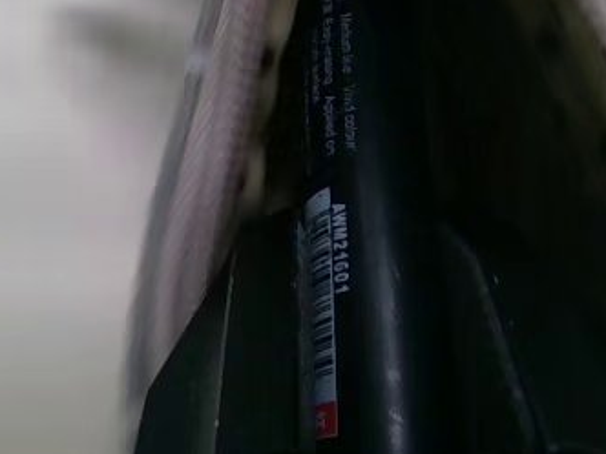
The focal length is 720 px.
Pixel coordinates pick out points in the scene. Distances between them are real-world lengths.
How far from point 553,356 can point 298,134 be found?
0.142 ft

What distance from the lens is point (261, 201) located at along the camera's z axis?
9.5cm

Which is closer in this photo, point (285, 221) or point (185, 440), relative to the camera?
point (185, 440)

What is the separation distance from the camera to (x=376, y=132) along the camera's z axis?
0.089 meters

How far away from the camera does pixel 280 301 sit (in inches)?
3.02

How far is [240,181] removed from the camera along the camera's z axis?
9.0 centimetres

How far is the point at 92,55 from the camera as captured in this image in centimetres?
14.5

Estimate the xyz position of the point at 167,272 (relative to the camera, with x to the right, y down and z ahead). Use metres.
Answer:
(-0.017, 0.006, 0.090)

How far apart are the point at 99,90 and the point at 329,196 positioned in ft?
0.250

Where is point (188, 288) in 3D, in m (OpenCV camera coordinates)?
(-0.014, 0.007, 0.088)

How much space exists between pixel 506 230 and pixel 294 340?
27 millimetres

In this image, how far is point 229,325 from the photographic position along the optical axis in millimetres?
72

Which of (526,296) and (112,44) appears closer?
(526,296)

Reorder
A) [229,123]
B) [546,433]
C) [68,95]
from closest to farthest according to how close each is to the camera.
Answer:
[546,433] < [229,123] < [68,95]

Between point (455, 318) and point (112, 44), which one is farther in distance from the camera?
point (112, 44)

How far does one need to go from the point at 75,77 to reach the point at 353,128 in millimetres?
76

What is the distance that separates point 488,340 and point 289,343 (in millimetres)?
19

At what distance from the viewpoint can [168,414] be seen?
6.4 centimetres

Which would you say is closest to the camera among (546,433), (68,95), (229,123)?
(546,433)

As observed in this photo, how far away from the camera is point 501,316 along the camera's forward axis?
0.226 feet

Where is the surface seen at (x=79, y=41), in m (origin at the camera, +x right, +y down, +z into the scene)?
(-0.046, -0.038, 0.144)

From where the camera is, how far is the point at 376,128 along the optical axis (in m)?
0.089

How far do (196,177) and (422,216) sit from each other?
0.028 meters
